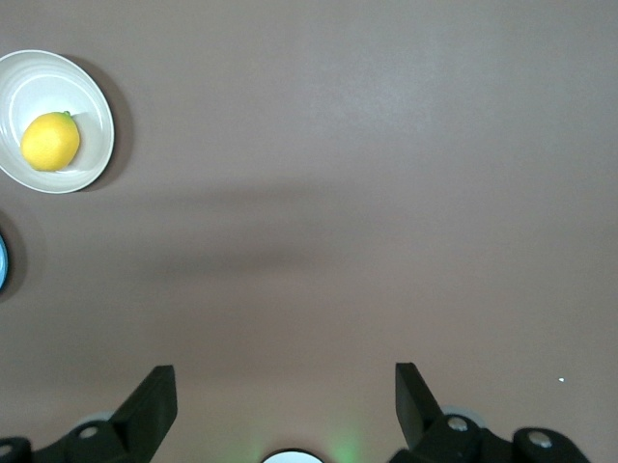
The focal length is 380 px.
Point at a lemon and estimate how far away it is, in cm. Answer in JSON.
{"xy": [50, 141], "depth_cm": 49.4}
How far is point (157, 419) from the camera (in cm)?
13.0
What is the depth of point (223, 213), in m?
0.578
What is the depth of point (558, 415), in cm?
64.0
